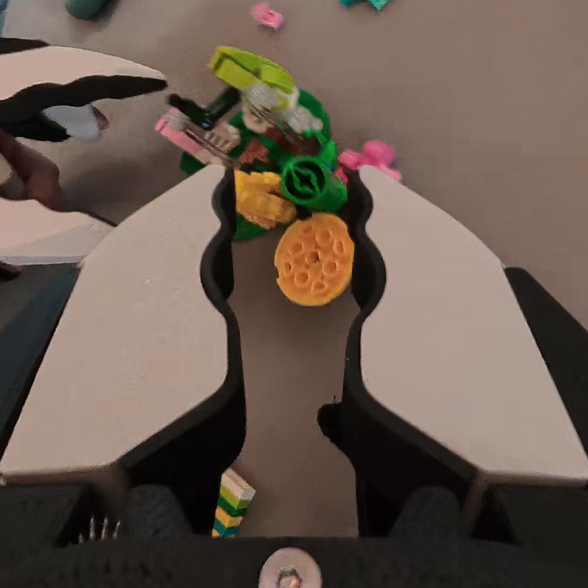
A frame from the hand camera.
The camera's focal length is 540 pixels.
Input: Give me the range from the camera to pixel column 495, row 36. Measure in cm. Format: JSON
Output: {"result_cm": 20.4}
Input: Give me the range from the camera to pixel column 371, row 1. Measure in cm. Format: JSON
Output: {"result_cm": 23.6}
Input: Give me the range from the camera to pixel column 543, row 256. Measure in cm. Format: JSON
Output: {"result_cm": 17.7}
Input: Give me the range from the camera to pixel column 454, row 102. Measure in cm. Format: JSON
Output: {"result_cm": 20.7}
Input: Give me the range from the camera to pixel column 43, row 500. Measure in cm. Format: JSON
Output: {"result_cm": 6.5}
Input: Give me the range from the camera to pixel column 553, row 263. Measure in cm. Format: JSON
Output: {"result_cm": 17.5}
